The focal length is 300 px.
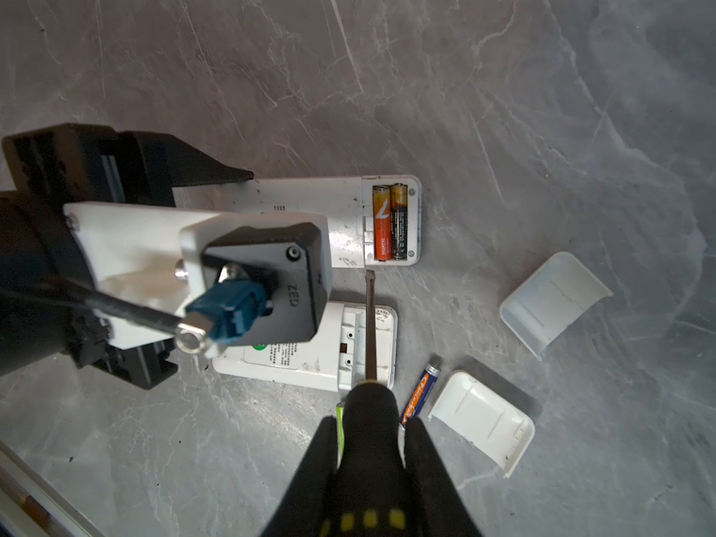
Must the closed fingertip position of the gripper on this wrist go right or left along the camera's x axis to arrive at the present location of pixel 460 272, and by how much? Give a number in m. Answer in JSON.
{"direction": "right", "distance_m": 0.065}

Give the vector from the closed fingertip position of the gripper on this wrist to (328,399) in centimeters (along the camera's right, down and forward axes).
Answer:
(-2.3, 3.8, 11.9)

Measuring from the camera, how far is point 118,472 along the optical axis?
252 millimetres

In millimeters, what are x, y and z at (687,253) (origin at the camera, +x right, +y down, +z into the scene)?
(194, -8, 169)

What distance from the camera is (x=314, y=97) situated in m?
0.229

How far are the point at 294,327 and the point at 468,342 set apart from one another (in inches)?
5.54

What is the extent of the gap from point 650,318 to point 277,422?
249 millimetres

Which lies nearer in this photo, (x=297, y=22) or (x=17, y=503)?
(x=297, y=22)

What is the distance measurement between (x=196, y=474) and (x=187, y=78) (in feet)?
0.972

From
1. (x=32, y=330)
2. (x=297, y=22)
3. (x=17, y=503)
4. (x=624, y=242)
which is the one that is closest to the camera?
(x=32, y=330)

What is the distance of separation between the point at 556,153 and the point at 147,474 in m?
0.370

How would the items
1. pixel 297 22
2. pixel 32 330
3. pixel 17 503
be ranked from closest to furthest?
pixel 32 330 → pixel 297 22 → pixel 17 503

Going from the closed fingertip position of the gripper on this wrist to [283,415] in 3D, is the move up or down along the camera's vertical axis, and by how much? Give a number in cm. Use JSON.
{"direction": "down", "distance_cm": 5.1}

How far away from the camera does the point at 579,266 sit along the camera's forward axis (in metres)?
0.180

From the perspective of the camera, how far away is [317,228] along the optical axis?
0.100 m

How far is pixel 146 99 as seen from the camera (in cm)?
26.6

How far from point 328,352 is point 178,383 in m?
0.133

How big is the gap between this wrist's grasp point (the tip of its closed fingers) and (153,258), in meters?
0.093

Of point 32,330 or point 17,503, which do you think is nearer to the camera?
point 32,330

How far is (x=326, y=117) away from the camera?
226 mm

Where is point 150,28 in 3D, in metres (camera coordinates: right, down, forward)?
(-0.183, -0.199, 0.269)

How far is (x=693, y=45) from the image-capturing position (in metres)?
0.172

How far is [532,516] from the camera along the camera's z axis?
182 mm

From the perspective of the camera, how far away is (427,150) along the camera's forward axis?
8.15 inches

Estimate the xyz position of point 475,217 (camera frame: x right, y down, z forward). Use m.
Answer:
(0.078, -0.032, 0.198)

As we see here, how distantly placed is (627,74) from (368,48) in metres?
0.172
